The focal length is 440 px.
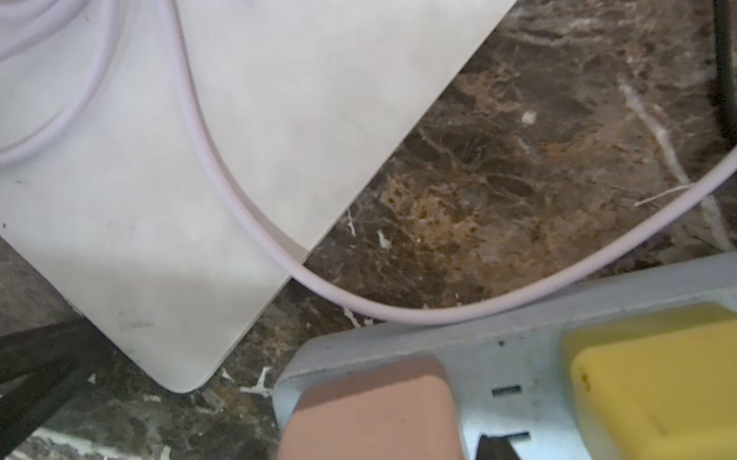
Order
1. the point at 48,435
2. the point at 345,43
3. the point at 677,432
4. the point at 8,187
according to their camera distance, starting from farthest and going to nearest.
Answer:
the point at 48,435 > the point at 8,187 > the point at 345,43 > the point at 677,432

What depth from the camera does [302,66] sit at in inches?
4.81

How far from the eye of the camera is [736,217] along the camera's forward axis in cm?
12.9

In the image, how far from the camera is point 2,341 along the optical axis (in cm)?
13.4

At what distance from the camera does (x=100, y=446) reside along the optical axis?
0.561 feet

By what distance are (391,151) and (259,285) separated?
56 millimetres

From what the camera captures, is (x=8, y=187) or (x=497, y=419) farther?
(x=8, y=187)

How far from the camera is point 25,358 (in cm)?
13.7

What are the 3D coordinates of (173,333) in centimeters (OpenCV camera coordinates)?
(-6.4, 3.2, 14.6)

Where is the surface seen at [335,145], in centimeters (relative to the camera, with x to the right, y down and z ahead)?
(-0.9, -2.3, 12.5)

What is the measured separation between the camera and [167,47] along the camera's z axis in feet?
0.410

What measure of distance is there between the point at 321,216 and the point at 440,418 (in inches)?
2.48

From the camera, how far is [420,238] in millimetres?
141

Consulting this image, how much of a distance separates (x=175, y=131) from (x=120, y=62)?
0.97 inches

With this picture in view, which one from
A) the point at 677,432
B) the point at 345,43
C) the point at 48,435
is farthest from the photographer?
the point at 48,435

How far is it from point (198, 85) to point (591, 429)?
129 millimetres

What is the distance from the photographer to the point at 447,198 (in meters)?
0.138

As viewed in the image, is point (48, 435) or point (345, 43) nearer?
point (345, 43)

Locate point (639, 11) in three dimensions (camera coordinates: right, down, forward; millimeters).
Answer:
(77, -58, 122)

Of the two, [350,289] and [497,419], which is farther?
[350,289]

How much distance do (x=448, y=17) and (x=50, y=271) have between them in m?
0.145

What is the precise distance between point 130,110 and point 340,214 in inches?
2.69

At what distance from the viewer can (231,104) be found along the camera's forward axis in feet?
0.412
